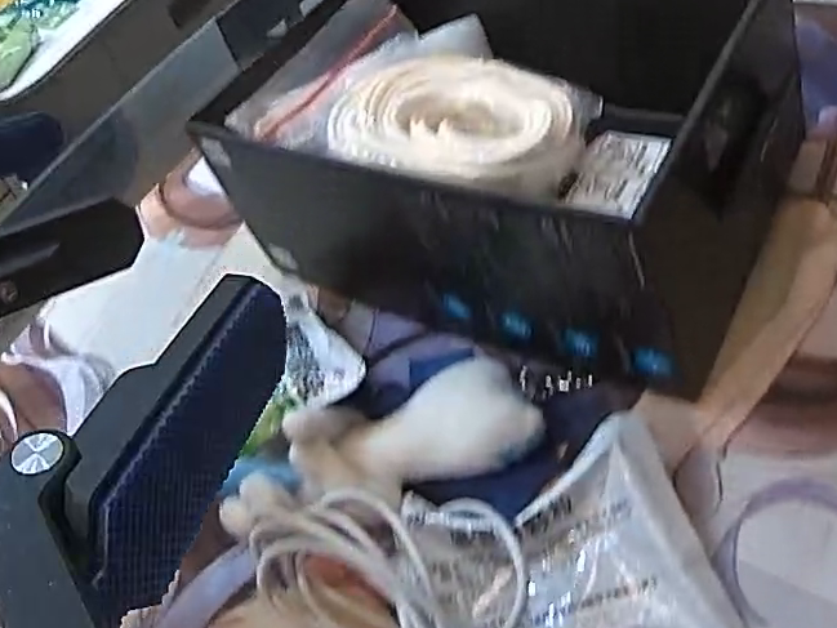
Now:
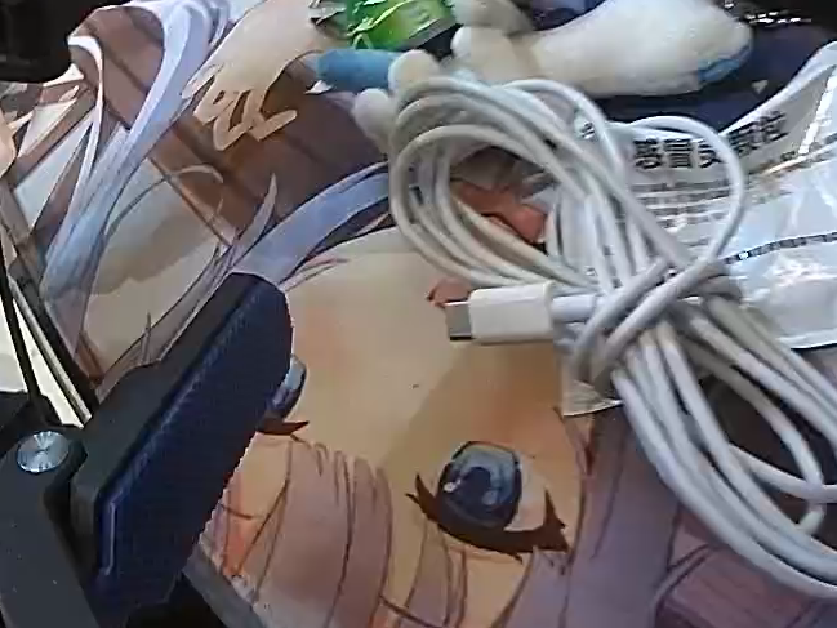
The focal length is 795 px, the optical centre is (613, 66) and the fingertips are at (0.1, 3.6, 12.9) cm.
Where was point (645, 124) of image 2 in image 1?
[456, 511]
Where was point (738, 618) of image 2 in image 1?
out of view
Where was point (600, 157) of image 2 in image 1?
[406, 569]
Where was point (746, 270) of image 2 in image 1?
out of view
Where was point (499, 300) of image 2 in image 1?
out of view
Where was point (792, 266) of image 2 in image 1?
[590, 623]
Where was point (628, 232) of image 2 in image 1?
out of view
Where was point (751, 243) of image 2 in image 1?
[553, 604]
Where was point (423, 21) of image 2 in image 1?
[268, 426]
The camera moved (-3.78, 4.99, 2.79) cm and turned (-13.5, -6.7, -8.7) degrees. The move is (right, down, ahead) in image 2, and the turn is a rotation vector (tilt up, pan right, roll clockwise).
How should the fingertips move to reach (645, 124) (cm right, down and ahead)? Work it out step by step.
In image 1: (456, 511)
Lens distortion: too large to triangulate
Depth ≈ 16.8 cm
Right of the camera = (x − centre x) × depth / focal length = (645 − 613) × 16.8 / 795 = 0.7 cm
Down from the camera = (y − centre y) × depth / focal length = (124 − 66) × 16.8 / 795 = 1.2 cm
From the fingertips = (right, down, depth) − fingertips = (0.7, 1.2, 16.8) − (0.1, 3.6, 12.9) = (0.6, -2.4, 3.9) cm
Between the fingers? no
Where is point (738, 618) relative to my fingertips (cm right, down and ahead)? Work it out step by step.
In image 1: out of view, so can't triangulate
Depth ≈ 11.1 cm
Right of the camera ≈ 2.2 cm
Down from the camera ≈ 9.5 cm
From the fingertips = (right, down, depth) − fingertips = (2.2, 9.5, 11.1) − (0.1, 3.6, 12.9) = (2.1, 5.9, -1.8) cm
Between the fingers? no
